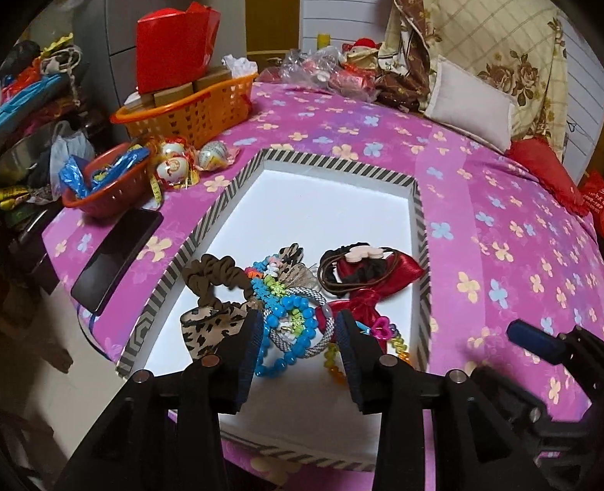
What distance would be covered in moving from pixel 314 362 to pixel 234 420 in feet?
0.263

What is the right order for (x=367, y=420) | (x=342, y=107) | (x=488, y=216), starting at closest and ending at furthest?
(x=367, y=420)
(x=488, y=216)
(x=342, y=107)

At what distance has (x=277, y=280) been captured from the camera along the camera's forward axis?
0.202 meters

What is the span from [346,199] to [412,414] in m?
0.281

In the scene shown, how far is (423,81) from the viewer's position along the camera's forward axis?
70.1 cm

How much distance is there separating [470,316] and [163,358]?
307mm

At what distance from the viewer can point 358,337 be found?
93 millimetres

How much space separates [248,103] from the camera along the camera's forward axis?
0.467m

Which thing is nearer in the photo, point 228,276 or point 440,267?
point 228,276

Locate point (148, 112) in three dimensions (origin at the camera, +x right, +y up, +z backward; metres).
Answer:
(-0.247, 0.217, -0.280)

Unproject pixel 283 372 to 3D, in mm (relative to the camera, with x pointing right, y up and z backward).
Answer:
(-15, -100, -169)

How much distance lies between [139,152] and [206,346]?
11.26 inches

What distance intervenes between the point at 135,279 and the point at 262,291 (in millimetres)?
162

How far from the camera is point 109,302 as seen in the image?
0.197m

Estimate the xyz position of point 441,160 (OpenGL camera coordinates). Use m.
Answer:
(0.292, 0.182, -0.413)

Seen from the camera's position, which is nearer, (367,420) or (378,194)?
(367,420)

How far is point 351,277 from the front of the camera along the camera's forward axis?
202 millimetres

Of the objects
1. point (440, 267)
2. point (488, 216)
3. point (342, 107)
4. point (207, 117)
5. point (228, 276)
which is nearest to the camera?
point (228, 276)

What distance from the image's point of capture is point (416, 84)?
2.302 ft

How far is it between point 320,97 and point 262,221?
2.009 ft

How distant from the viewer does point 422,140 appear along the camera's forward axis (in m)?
0.484

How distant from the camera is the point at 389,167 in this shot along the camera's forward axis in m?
0.378
